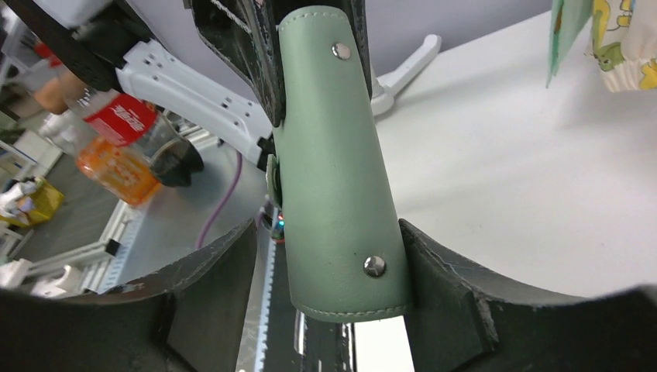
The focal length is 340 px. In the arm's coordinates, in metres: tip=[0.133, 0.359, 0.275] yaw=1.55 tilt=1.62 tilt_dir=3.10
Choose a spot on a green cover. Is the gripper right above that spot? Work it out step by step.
Green cover: pixel (338, 207)
Going straight down, the gripper lands at: (432, 368)
Gap right in the image ≈ 0.021 m, ignoring height (the point only appears left of the landing spot because of the viewpoint)
Gap up in the image ≈ -0.024 m, ignoring height (the point only appears above the landing spot because of the viewpoint)
Image right, in the arm's axes = (cos(yaw), sin(yaw)) = (cos(1.55), sin(1.55)) = (0.021, 1.000)
Image up, in the arm's axes = (-sin(yaw), cos(yaw)) = (-1.000, 0.021)
Move = gap right × image right + gap up × image up = 0.021 × (0.021, 1.000) + (-0.024) × (-1.000, 0.021) = (0.024, 0.020) m
New position = tip + move = (0.133, 0.359) + (0.024, 0.020) = (0.157, 0.379) m
Length of the move = √(0.024² + 0.020²) = 0.031 m
Lined up (within 0.02 m)? 0.031 ≥ 0.02, so no
